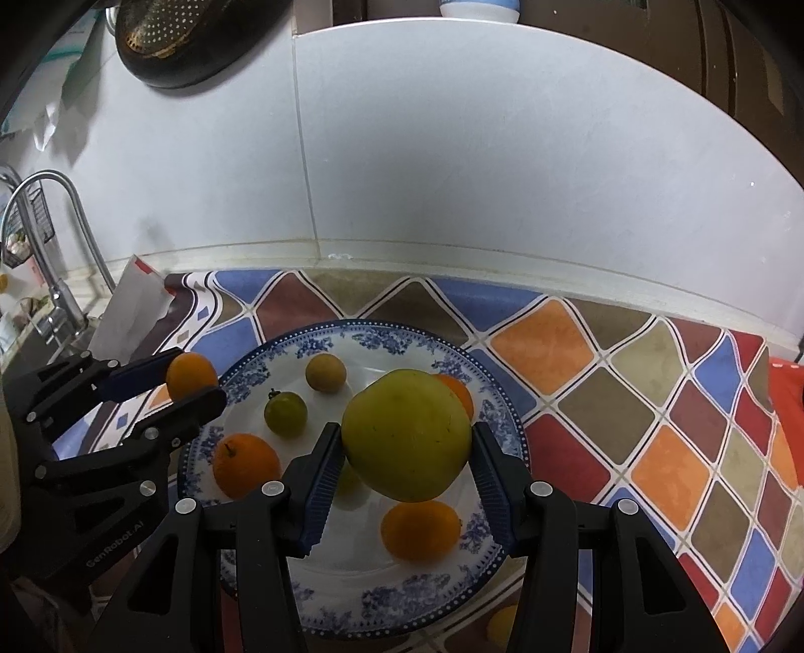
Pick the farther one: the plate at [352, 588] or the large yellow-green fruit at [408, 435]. plate
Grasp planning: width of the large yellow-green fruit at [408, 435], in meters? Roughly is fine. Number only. 0.04
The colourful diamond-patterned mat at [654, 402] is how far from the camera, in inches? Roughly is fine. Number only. 8
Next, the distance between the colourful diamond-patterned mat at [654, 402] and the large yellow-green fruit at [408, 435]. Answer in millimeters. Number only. 229
